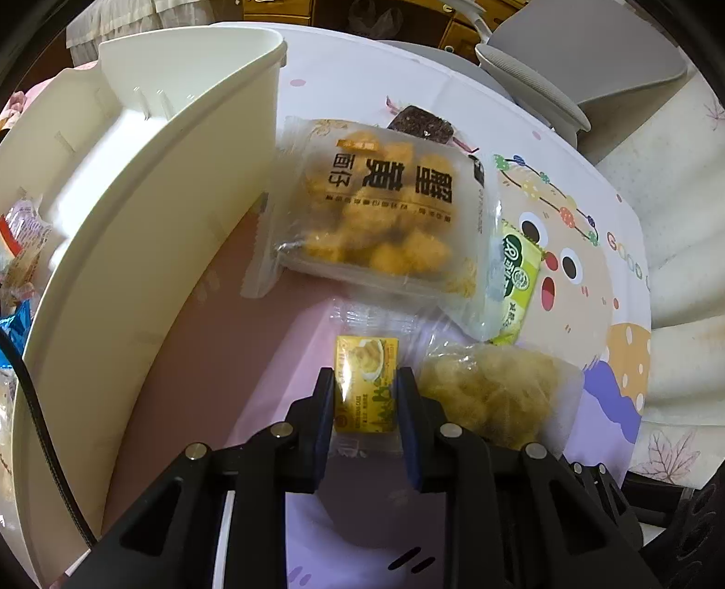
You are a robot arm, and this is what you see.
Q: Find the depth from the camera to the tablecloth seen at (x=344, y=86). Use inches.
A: 7.5 inches
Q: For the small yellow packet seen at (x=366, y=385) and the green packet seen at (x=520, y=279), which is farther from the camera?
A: The green packet
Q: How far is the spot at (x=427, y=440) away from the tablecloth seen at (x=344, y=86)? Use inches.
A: 9.8 inches
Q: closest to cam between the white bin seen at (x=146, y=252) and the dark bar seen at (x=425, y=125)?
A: The white bin
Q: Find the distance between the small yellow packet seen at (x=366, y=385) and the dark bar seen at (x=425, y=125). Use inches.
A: 6.5 inches
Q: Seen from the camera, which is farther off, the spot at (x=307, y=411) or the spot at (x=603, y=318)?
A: The spot at (x=603, y=318)
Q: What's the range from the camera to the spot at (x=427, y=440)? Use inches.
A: 2.9 inches
